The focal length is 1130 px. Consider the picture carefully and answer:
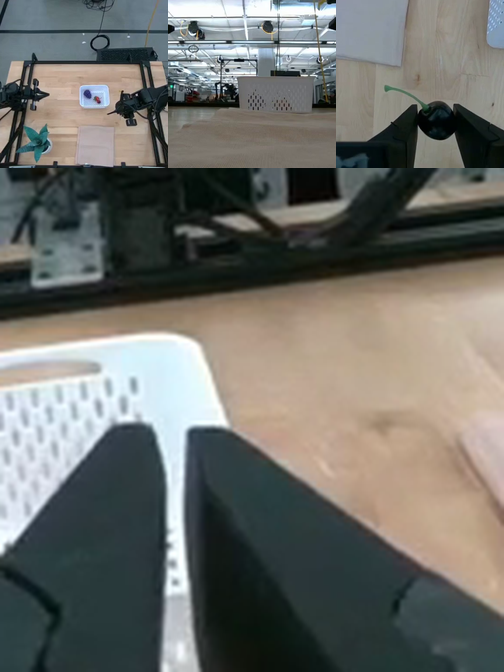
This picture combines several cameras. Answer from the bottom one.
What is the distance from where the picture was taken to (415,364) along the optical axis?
0.652m

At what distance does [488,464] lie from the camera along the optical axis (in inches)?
21.25

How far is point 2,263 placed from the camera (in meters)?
0.828

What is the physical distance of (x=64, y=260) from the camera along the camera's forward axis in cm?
79.4

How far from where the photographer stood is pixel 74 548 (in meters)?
0.079

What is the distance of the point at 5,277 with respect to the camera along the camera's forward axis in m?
0.806

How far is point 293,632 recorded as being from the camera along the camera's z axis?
74mm

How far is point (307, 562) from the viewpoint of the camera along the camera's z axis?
0.080 metres

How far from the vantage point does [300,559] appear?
80 mm

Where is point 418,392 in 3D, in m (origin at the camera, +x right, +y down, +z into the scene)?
(0.085, -0.016, 0.620)

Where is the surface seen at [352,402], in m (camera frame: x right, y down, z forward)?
(0.051, -0.011, 0.618)
